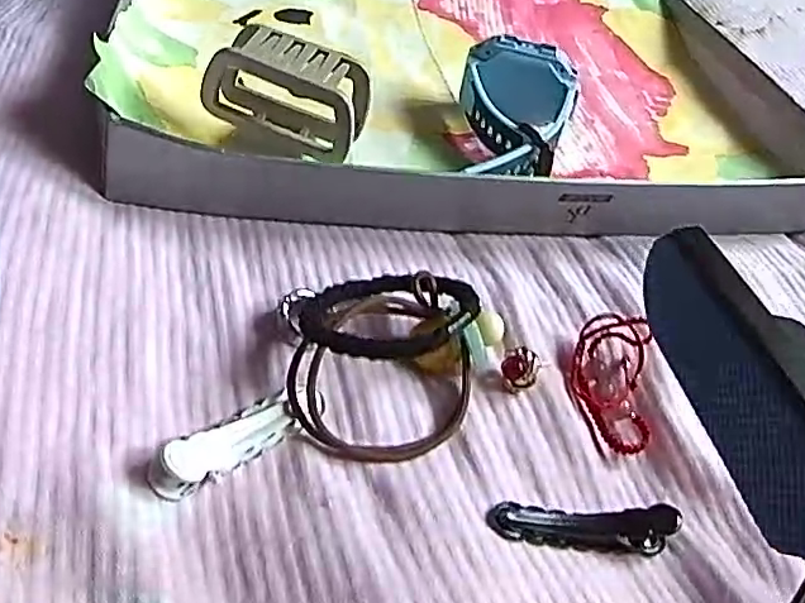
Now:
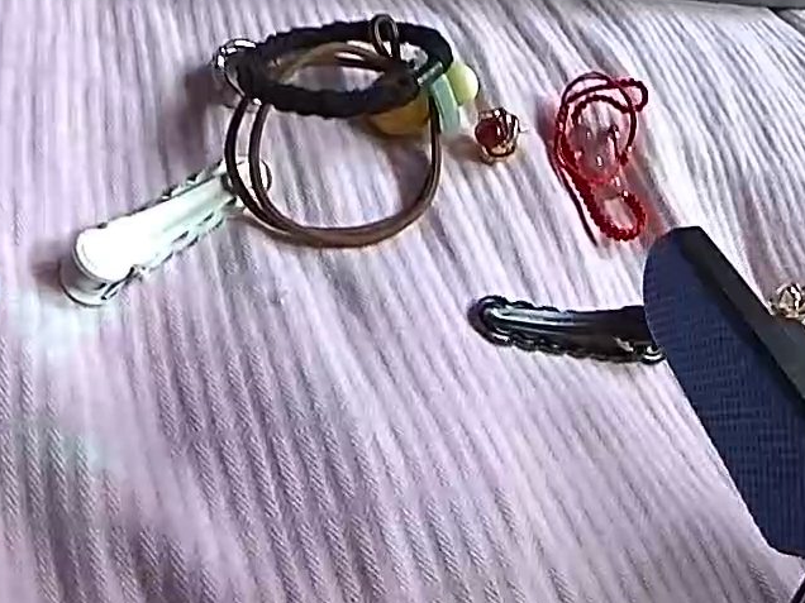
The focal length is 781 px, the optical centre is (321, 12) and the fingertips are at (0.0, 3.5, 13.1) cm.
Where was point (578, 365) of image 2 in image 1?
[581, 557]
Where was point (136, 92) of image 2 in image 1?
[213, 332]
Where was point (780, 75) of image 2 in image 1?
[786, 297]
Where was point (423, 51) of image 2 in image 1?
[457, 301]
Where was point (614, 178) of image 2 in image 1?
[623, 402]
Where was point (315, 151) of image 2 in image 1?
[363, 384]
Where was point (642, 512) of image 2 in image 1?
out of view
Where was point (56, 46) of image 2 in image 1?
[145, 289]
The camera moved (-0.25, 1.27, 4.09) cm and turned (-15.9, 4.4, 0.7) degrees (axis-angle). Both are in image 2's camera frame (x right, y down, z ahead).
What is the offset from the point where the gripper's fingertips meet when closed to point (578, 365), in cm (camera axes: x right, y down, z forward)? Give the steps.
Match in image 1: (581, 557)
Lens distortion: too large to triangulate
Depth ≈ 15.4 cm
Right of the camera ≈ 5.7 cm
Down from the camera ≈ 7.8 cm
From the fingertips = (right, down, depth) - fingertips = (5.7, 7.8, 15.4) - (0.0, 3.5, 13.1) = (5.7, 4.3, 2.3) cm
Between the fingers? no
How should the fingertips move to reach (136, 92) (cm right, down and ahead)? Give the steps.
Match in image 1: (213, 332)
Lens distortion: too large to triangulate
Depth ≈ 19.1 cm
Right of the camera = (x - centre x) * depth / focal length = (136 - 321) * 19.1 / 781 = -4.5 cm
Down from the camera = (y - centre y) * depth / focal length = (92 - 12) * 19.1 / 781 = 2.0 cm
From the fingertips = (right, down, depth) - fingertips = (-4.5, 2.0, 19.1) - (0.0, 3.5, 13.1) = (-4.5, -1.5, 6.0) cm
Between the fingers? no
